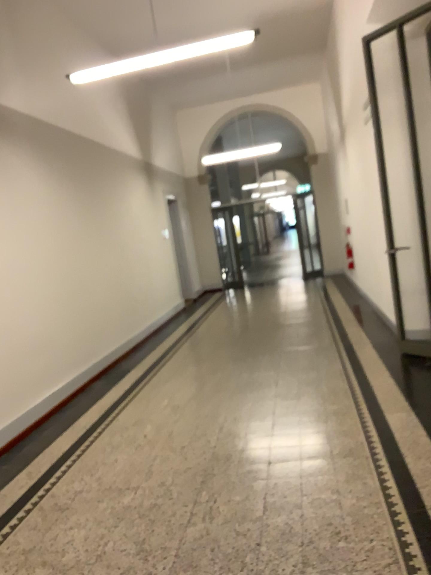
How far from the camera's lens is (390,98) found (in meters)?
4.61

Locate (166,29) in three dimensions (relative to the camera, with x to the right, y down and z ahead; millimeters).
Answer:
(-381, -1943, 3686)

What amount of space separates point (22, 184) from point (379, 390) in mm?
3802

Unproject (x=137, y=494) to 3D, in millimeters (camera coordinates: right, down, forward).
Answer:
(-477, 1251, 2924)

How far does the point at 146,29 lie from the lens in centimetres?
370

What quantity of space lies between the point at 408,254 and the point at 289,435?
220cm

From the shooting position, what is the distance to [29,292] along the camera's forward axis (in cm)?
465

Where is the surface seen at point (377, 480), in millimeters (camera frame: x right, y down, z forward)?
(880, 1066, 2662)

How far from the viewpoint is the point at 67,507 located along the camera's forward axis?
2896 mm

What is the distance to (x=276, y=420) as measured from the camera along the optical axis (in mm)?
3689

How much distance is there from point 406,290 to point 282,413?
1862 mm

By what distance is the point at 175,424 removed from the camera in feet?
12.9

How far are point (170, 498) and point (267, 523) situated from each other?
64cm

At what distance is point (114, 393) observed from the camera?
4973mm

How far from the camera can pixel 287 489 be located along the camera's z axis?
272 cm

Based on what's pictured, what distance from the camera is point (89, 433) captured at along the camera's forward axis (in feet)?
13.1

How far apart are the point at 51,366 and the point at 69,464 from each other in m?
1.57

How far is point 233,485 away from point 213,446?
562mm
